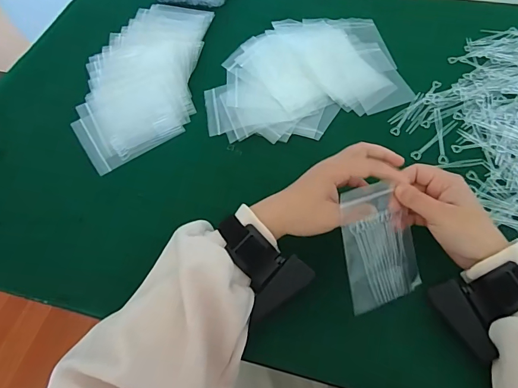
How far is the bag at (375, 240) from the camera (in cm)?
37.1
